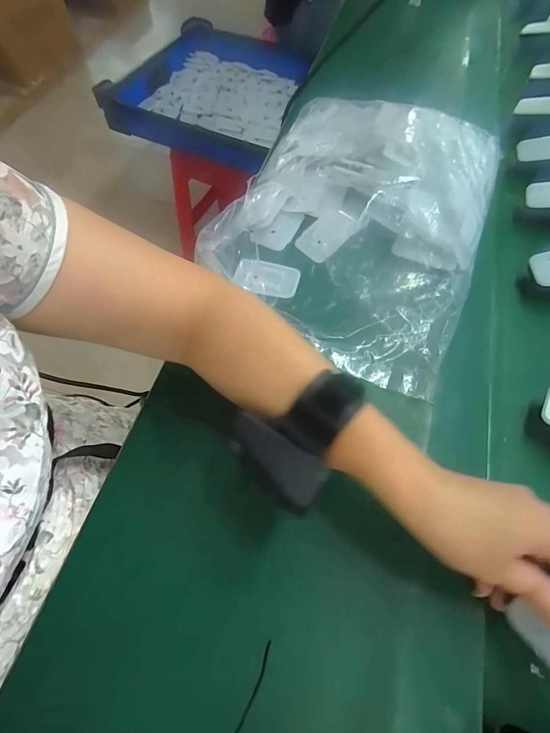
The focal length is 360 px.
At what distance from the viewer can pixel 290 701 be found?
246mm

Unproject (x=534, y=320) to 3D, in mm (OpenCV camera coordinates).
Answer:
(271, -48, 372)

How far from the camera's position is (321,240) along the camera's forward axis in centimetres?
39.8

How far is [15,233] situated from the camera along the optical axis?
0.543ft

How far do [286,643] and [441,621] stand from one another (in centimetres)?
11.5

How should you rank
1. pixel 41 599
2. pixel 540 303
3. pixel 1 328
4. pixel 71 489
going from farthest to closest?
pixel 540 303, pixel 71 489, pixel 41 599, pixel 1 328

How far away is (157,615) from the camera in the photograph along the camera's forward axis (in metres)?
0.268

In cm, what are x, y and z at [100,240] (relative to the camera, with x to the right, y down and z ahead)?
(-10.3, -7.4, 21.0)

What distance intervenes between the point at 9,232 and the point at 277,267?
25.9cm

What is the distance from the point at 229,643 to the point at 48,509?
17.1 centimetres

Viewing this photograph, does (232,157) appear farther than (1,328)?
Yes

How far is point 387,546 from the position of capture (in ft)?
0.918

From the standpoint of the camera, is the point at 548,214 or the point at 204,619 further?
the point at 548,214

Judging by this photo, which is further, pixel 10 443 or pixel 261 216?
pixel 261 216

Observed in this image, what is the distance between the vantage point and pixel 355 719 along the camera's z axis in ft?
0.778

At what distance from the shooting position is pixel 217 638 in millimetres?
266

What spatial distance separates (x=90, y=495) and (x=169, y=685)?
150 millimetres

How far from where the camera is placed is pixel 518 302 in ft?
1.249

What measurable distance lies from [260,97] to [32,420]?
1017mm

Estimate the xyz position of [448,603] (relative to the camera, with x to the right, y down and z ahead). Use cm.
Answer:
(12.6, 17.1, 25.7)

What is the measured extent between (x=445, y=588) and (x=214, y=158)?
913 millimetres

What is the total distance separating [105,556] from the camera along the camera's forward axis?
0.277m

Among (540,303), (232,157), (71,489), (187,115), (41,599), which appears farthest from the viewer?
(187,115)
